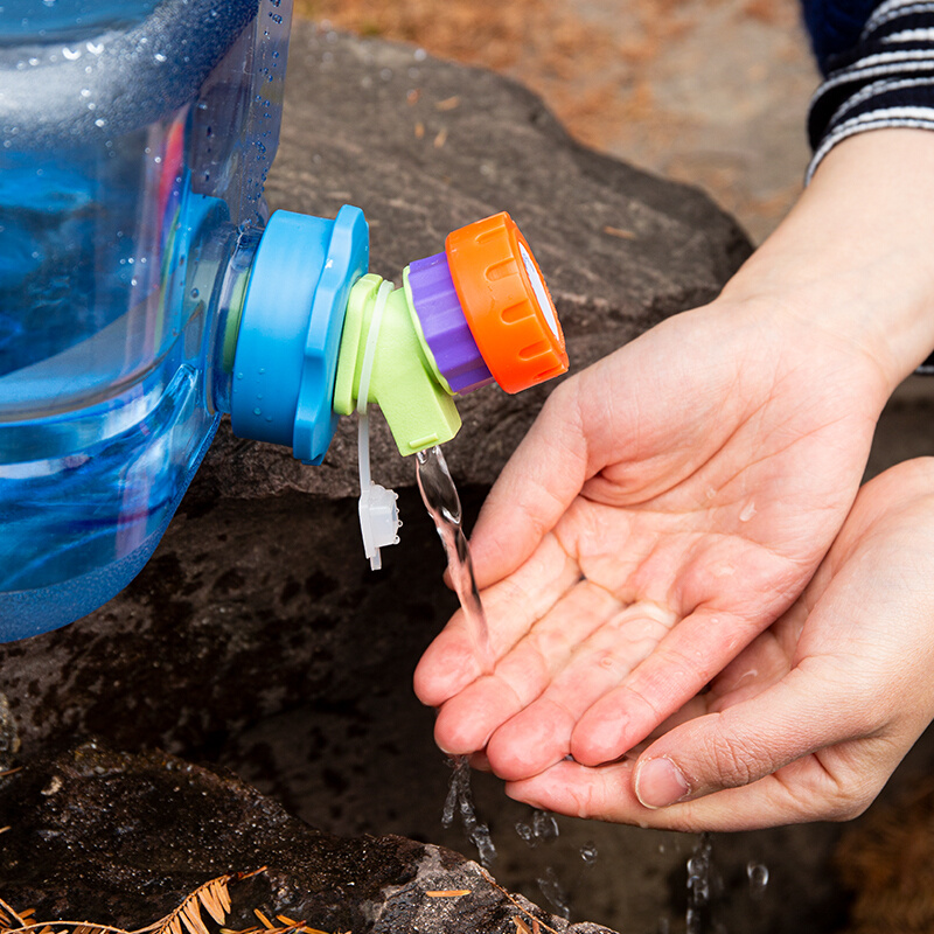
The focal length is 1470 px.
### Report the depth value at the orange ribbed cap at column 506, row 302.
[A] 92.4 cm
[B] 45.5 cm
[B]

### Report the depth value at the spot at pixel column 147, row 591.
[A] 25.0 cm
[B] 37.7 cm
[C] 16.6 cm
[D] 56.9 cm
[D]

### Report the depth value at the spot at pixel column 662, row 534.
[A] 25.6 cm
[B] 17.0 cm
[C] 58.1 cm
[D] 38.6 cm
[C]

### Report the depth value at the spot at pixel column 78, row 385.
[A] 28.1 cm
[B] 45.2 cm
[B]

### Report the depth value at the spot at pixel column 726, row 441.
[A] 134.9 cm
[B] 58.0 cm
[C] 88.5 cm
[B]

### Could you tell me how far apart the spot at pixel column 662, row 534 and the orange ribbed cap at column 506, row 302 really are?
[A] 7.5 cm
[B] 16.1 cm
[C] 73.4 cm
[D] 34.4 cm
[B]

